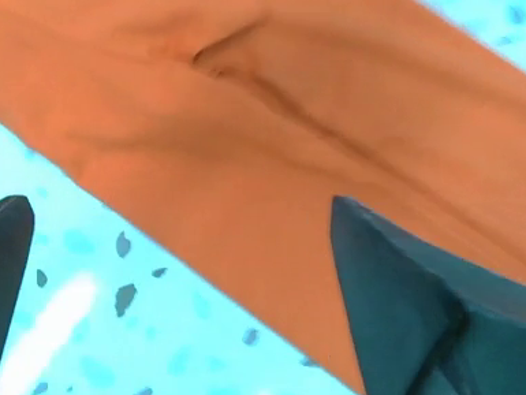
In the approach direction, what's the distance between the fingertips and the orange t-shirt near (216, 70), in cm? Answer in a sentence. Along the gripper's pointing direction, the orange t-shirt near (216, 70) lies ahead of the fingertips by 14.4 cm.
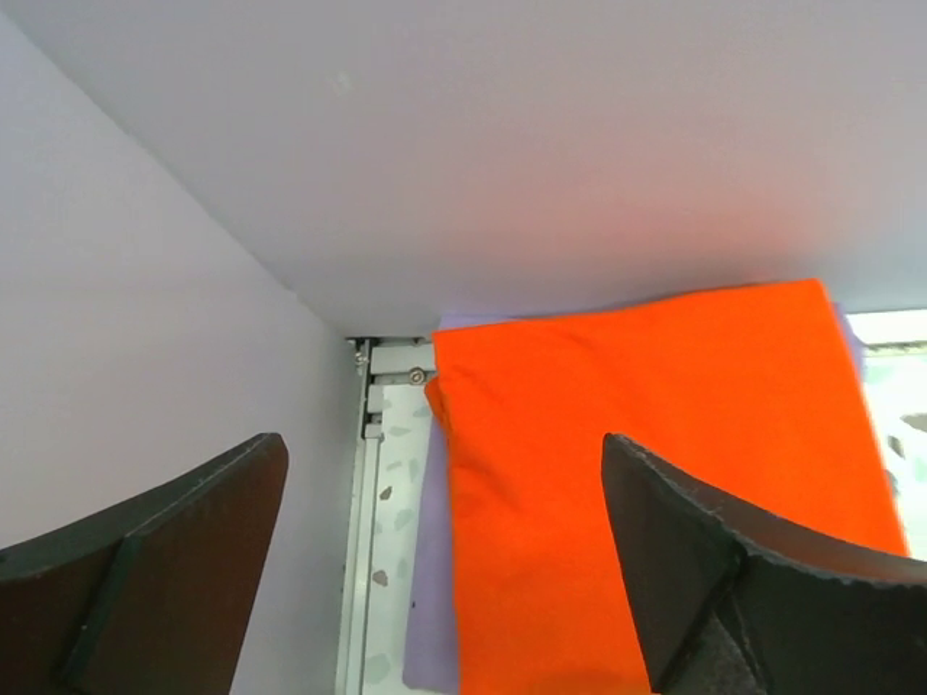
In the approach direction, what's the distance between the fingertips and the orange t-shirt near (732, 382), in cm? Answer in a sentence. Along the gripper's pointing direction, the orange t-shirt near (732, 382) lies ahead of the fingertips by 10.6 cm.
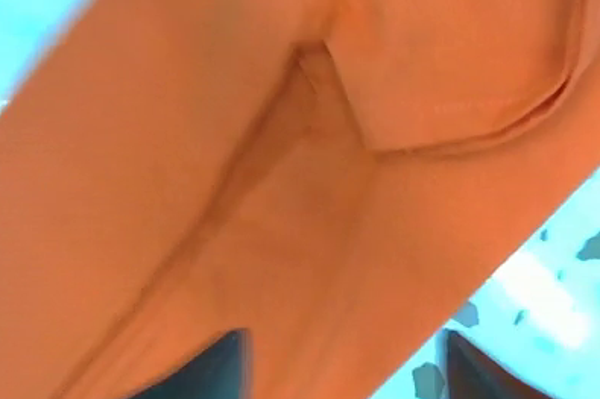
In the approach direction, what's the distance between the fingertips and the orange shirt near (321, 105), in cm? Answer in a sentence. Along the gripper's pointing direction, the orange shirt near (321, 105) lies ahead of the fingertips by 12.9 cm.
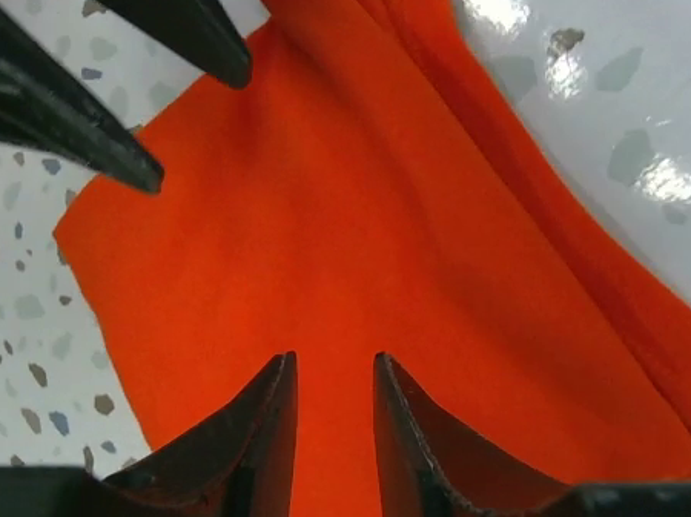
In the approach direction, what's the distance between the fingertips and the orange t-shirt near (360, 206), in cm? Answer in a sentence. Along the gripper's pointing direction, the orange t-shirt near (360, 206) lies ahead of the fingertips by 9.1 cm.
